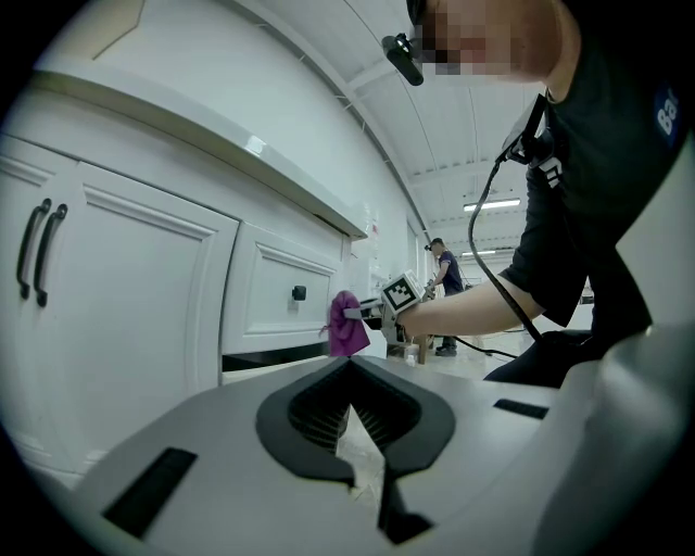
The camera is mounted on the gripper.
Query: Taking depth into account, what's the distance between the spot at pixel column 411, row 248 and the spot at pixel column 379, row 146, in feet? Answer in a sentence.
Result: The spot at pixel column 379, row 146 lies at a distance from the spot at pixel column 411, row 248 of about 7.7 ft.
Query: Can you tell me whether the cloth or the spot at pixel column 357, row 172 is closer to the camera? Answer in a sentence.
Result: Looking at the cloth and the spot at pixel column 357, row 172, what sits nearer the lens is the cloth.
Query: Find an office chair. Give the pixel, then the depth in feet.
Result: I don't see the office chair anywhere in the frame.
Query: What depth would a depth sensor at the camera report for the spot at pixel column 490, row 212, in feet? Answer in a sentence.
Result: In this image, the depth of the spot at pixel column 490, row 212 is roughly 10.0 ft.
